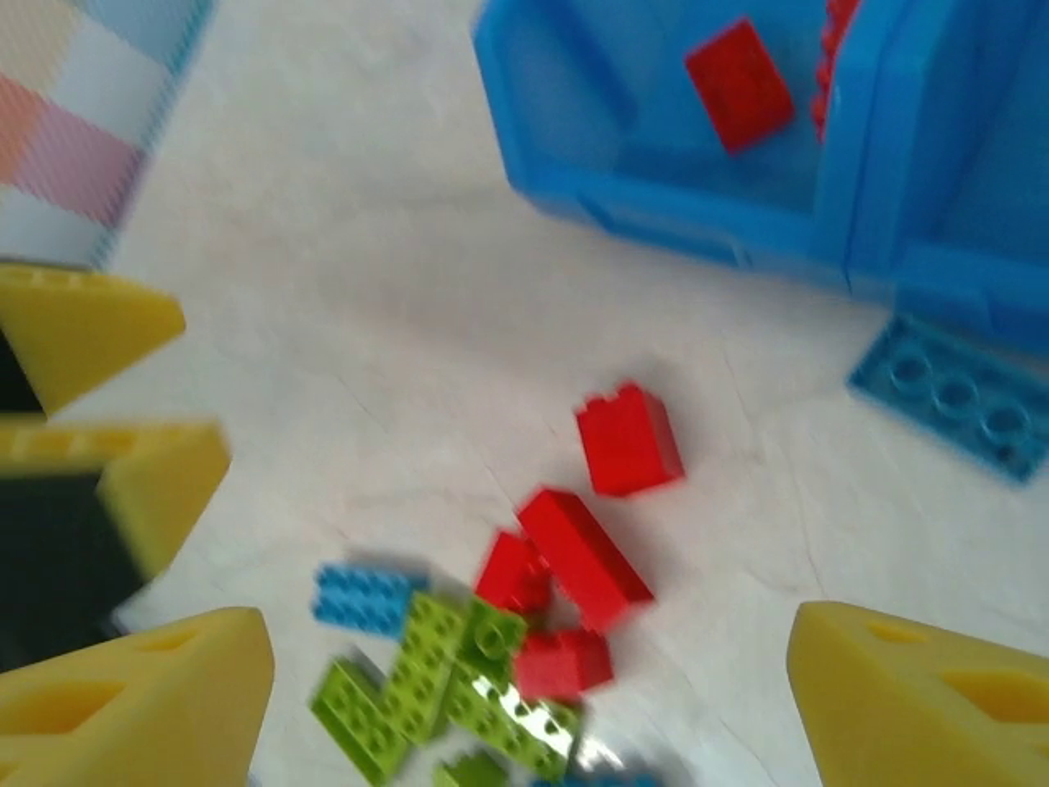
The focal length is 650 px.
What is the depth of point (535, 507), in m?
0.28
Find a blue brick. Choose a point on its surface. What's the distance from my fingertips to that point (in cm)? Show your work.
Where the fingertips would meet: pixel (527, 638), depth ≈ 9.3 cm
Blue brick: pixel (974, 400), depth ≈ 21.5 cm
Forward = object depth - fingertip depth = 21.5 - 9.3 = 12.2 cm
Right of the fingertips ≈ 15.3 cm
Down from the fingertips ≈ -3.3 cm
Distance = √(forward² + right² + down²) = √(12.2² + 15.3² + (-3.3)²) = 19.8 cm
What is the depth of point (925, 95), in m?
0.17
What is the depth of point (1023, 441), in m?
0.21
